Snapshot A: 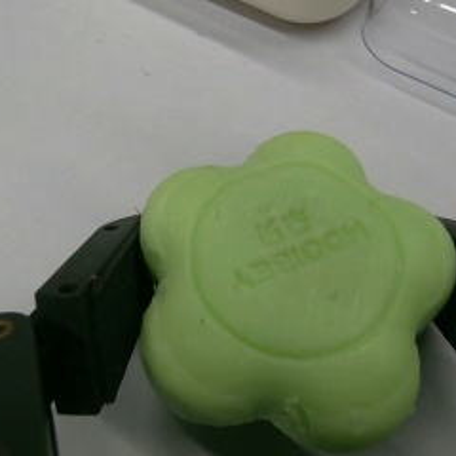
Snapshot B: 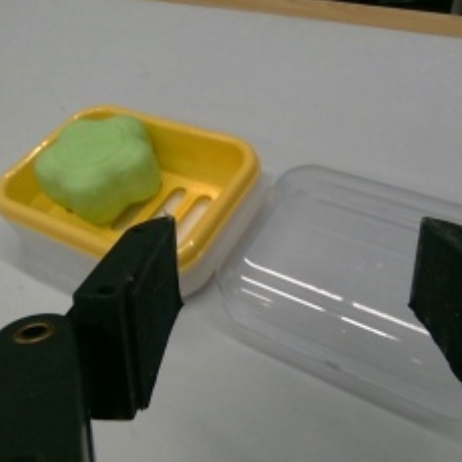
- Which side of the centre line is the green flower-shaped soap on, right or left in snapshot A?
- Right.
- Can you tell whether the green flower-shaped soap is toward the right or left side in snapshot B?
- Left.
